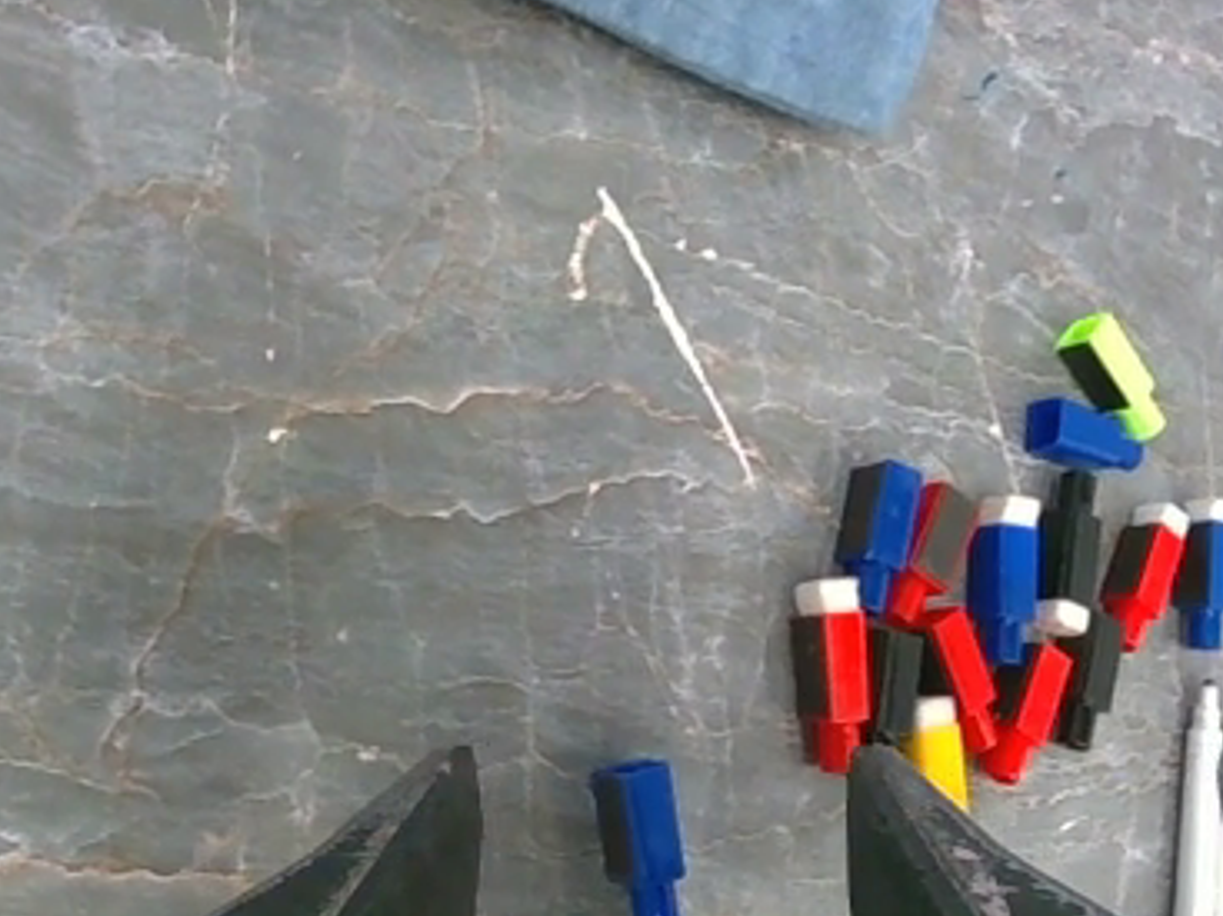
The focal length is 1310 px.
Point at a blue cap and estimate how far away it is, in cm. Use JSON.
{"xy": [634, 794], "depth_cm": 24.8}
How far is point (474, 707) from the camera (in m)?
0.245
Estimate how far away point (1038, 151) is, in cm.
33.8
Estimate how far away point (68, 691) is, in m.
0.208
